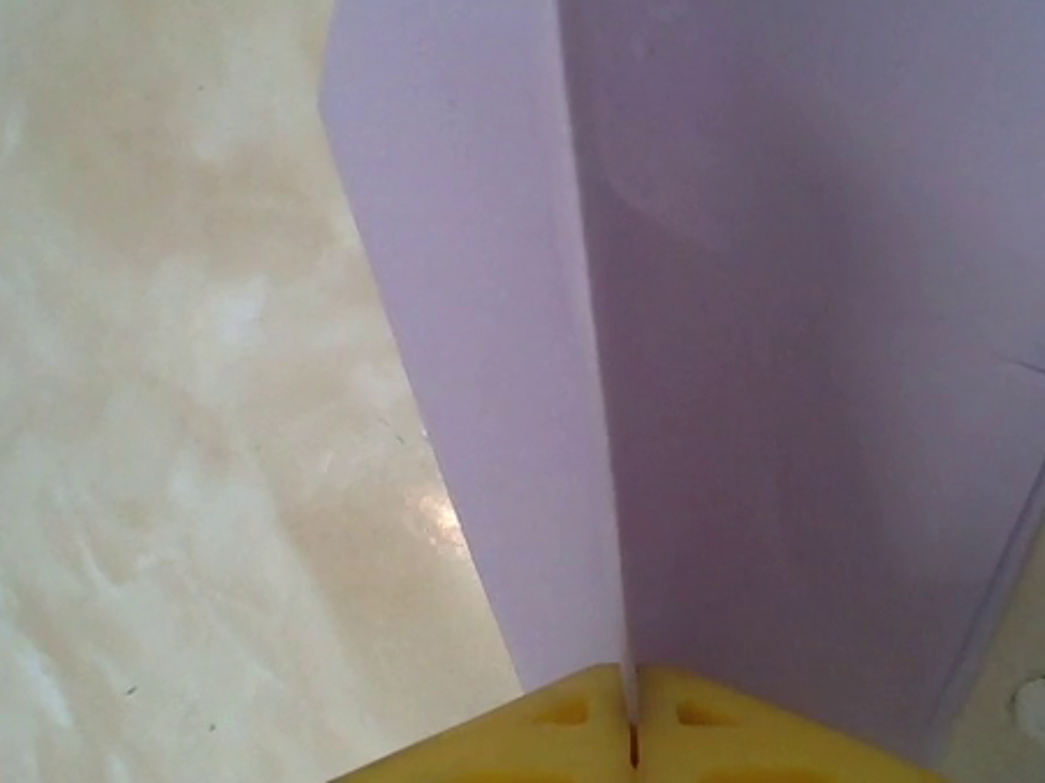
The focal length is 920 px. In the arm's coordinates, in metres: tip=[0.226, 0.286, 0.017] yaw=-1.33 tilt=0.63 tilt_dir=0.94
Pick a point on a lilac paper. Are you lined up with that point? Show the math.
Lilac paper: at (856, 225)
Going straight down, the gripper lands at: (652, 698)
Error right in the image ≈ 0.022 m
Error up in the image ≈ 0.049 m
Image right, in the arm's axes = (cos(yaw), sin(yaw)) = (cos(-1.33), sin(-1.33)) = (0.238, -0.971)
Image up, in the arm's axes = (-sin(yaw), cos(yaw)) = (0.971, 0.238)
Move = error right × image right + error up × image up = 0.022 × (0.238, -0.971) + 0.049 × (0.971, 0.238) = (0.053, -0.010) m
New position = tip + move = (0.226, 0.286) + (0.053, -0.010) = (0.279, 0.276) m
Distance to move = √(0.053² + (-0.010)²) = 0.054 m
Lined up (within 0.02 m)? 0.054 ≥ 0.02, so no
